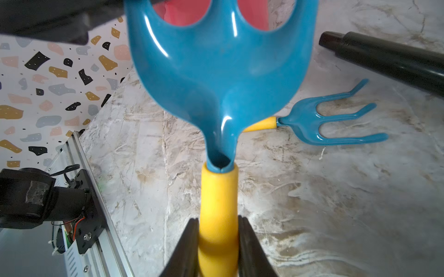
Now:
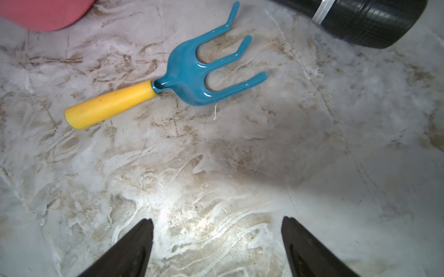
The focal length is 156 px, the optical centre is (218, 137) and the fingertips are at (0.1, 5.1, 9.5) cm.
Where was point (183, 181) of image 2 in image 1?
[277, 198]
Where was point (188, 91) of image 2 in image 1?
[303, 131]
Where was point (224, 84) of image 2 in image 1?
[336, 134]
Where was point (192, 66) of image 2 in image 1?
[310, 115]
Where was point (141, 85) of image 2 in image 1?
[268, 118]
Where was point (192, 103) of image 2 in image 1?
[305, 141]
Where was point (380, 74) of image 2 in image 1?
out of view
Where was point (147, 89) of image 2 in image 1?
[271, 122]
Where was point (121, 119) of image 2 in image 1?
[243, 136]
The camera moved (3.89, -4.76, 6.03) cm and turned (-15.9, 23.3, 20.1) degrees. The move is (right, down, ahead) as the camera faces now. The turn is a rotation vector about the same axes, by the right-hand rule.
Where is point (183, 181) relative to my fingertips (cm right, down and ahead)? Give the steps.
Match in image 1: (277, 198)
Lens distortion: small
Without the rotation = (277, 198) rotated by (15.9, -23.3, -20.1) degrees = (218, 139)
Disparity in y = 139 - 181 = -42 px
Pixels from centre = 139 - 137 = 2 px
Depth = (focal length · move down - pixels from centre · move ahead) / disparity = (156 · (-4.76) - 2 · 6.03) / (-42) = (-742.56 - 12.06) / (-42) = -754.62 / (-42) = 18.0 cm
Right of the camera ≈ -4.1 cm
Down from the camera ≈ 4.7 cm
Offset = (right, down, depth) - fingertips = (-4.1, 4.7, 18.0) - (0.1, 5.1, 9.5) = (-4.2, -0.4, 8.5) cm
Between the fingers? no
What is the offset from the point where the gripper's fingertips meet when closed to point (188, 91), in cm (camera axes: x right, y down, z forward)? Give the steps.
Match in image 1: (303, 131)
Lens distortion: small
Without the rotation = (303, 131) rotated by (15.9, -23.3, -20.1) degrees = (222, 72)
Disparity in x = 222 - 188 = 34 px
Pixels from centre = 222 - 218 = 4 px
Depth = (focal length · move right - pixels from centre · move ahead) / disparity = (156 · 3.89 - 4 · 6.03) / 34 = (606.84 - 24.12) / 34 = 582.72 / 34 = 17.1 cm
Right of the camera ≈ -3.3 cm
Down from the camera ≈ -4.8 cm
Offset = (right, down, depth) - fingertips = (-3.3, -4.8, 17.1) - (0.1, 5.1, 9.5) = (-3.4, -9.9, 7.6) cm
Between the fingers? no
